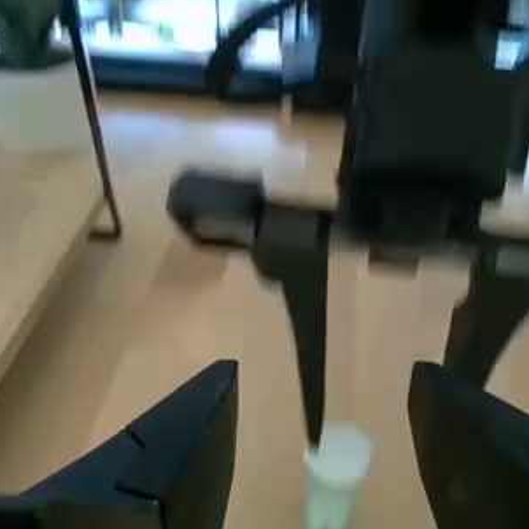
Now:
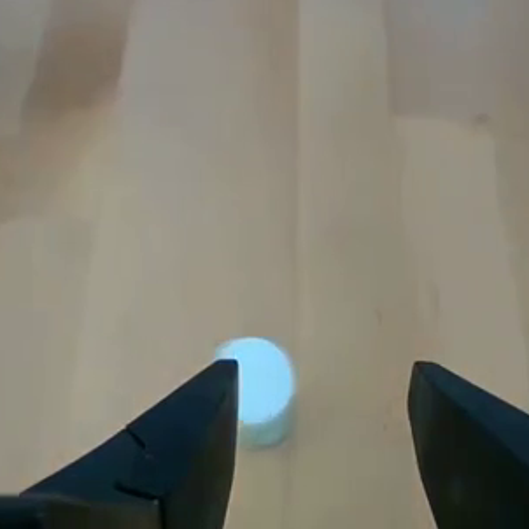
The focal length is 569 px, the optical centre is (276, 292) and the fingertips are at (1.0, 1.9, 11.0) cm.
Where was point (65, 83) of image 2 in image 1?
[185, 268]
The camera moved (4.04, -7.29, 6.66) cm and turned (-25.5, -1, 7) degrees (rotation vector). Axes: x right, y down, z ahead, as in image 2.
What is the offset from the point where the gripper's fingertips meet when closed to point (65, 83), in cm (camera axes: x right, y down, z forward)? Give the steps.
Match in image 1: (185, 268)
Lens distortion: small
With the camera's turn undone = (185, 268) rotated by (25.5, 1, -7) degrees = (165, 5)
Disparity in x = 165 - 65 = 100 px
Pixels from centre = 165 - 276 = -111 px
Depth = (focal length · move right - pixels from centre · move ahead) / disparity = (569 · 4.04 - (-111) · 6.66) / 100 = (2298.76 - (-739.26)) / 100 = 3038.02 / 100 = 30.4 cm
Right of the camera ≈ -11.4 cm
Down from the camera ≈ -11.3 cm
From the fingertips = (right, down, depth) - fingertips = (-11.4, -11.3, 30.4) - (1.0, 1.9, 11.0) = (-12.4, -13.2, 19.4) cm
Would closing now pinch that exact spot? no
